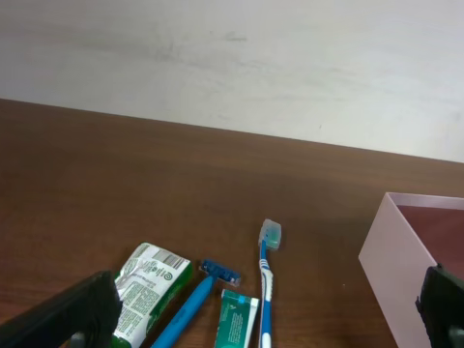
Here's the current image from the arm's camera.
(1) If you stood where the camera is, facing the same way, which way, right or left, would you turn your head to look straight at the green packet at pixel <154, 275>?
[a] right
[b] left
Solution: b
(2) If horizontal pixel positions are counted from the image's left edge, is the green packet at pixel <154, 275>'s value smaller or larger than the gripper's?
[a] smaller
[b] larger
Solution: a
